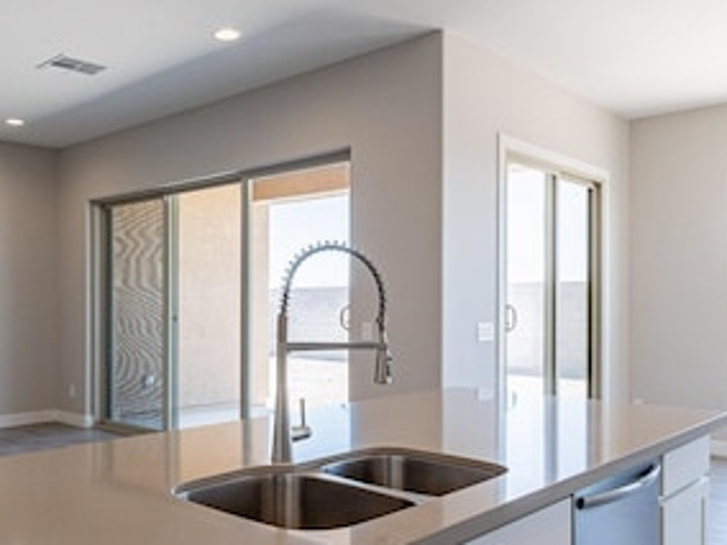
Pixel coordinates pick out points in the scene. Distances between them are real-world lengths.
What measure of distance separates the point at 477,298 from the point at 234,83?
93.8 inches

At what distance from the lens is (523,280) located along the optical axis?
5491mm

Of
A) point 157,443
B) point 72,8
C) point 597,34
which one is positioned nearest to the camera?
point 157,443

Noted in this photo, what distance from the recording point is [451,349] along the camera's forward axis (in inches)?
176

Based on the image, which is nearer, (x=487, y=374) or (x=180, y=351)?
(x=487, y=374)

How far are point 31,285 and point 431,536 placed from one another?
6.91 m

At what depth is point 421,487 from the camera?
1845mm

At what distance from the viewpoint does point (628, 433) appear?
7.03 feet

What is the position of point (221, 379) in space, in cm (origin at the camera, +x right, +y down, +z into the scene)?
(-152, 114, 743)

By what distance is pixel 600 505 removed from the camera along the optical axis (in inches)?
70.7

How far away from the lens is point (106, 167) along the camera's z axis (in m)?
6.84

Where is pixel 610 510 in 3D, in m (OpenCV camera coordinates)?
(0.59, 0.59, 1.85)

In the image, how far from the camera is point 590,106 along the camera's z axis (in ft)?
20.6

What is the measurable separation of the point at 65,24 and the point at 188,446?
10.7 ft

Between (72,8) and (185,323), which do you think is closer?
(72,8)

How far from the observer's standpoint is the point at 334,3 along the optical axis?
13.3ft

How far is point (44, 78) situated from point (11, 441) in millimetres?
3179

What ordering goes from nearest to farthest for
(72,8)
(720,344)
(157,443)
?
(157,443)
(72,8)
(720,344)

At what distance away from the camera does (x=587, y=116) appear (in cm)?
624

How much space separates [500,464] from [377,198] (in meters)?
3.16

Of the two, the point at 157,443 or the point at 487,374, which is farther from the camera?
the point at 487,374

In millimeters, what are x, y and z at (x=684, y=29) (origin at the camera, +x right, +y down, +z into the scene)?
(1844, -1412, 4686)

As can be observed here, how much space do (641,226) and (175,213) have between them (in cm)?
414
